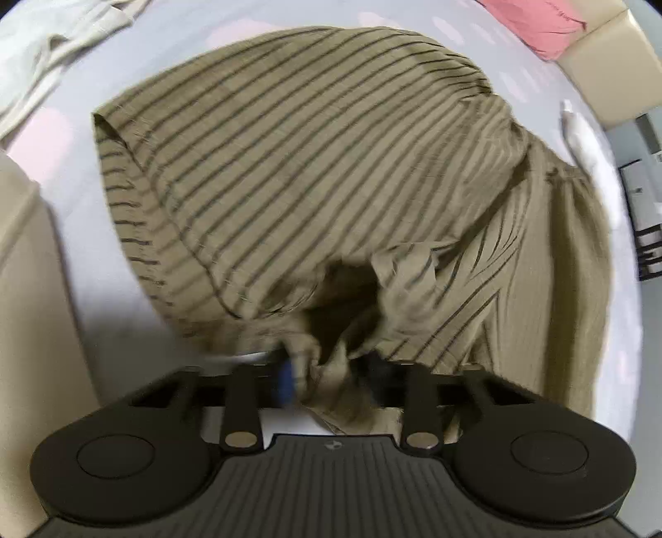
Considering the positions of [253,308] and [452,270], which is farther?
[452,270]

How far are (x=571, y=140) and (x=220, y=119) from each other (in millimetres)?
504

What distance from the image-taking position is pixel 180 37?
0.118 meters

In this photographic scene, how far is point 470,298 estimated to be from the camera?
0.161 metres

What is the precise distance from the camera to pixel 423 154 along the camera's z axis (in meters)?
0.174

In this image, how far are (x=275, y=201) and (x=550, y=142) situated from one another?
1.171 ft

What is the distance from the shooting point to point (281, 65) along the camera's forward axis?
0.458 feet

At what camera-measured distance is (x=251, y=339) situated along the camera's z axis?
0.121 metres

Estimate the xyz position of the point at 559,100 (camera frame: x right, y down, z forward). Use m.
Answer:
(0.426, -0.339, 0.395)

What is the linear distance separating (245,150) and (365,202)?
66 mm

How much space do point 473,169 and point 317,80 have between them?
0.385ft

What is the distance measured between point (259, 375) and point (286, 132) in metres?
0.114

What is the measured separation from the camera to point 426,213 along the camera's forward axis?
0.551 ft

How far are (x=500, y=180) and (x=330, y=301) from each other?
163mm

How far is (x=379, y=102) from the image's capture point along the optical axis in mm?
167

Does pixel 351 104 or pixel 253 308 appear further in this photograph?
pixel 351 104

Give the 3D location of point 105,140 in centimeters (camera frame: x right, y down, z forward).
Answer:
(-10.3, -6.1, 9.7)

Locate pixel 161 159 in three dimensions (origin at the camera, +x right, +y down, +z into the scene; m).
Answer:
(-0.076, -0.052, 0.112)

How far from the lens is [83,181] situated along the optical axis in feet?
0.309

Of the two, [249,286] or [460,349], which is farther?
[460,349]

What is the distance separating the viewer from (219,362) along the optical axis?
0.381ft
